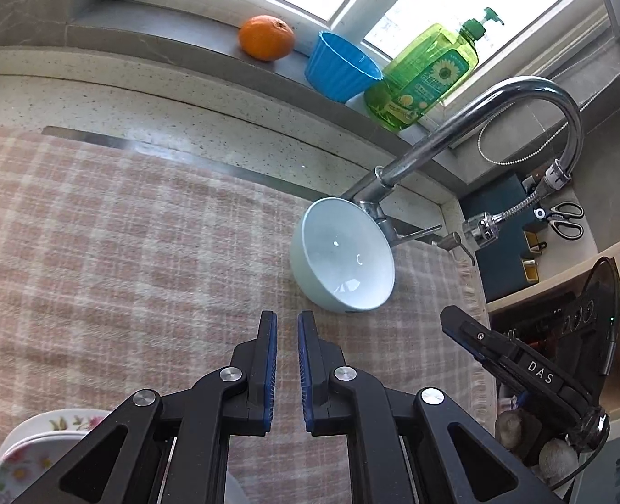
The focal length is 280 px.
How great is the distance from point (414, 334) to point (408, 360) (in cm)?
3.9

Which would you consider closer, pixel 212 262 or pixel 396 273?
pixel 212 262

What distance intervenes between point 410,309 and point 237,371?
13.03 inches

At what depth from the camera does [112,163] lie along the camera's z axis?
21.1cm

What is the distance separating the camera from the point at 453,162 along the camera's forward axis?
0.575 meters

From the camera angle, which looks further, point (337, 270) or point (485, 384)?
point (485, 384)

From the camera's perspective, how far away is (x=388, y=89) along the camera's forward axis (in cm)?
38.5

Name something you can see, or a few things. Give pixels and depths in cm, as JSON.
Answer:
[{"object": "checked cloth", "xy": [86, 239], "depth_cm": 17.7}, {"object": "pale blue bowl", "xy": [341, 262], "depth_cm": 28.4}]

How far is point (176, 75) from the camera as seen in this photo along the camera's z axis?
283mm

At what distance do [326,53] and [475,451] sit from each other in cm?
40.2

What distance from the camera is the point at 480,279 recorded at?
0.520 metres

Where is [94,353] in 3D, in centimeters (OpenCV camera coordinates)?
(-15.5, 7.6, 15.1)

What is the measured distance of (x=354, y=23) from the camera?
0.348 metres

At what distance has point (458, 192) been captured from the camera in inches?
23.41

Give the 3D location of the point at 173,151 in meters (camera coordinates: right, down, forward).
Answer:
(-0.159, -0.118, 0.289)

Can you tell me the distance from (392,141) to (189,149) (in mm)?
336

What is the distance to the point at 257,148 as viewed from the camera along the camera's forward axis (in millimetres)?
369

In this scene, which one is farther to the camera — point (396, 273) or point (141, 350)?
point (396, 273)
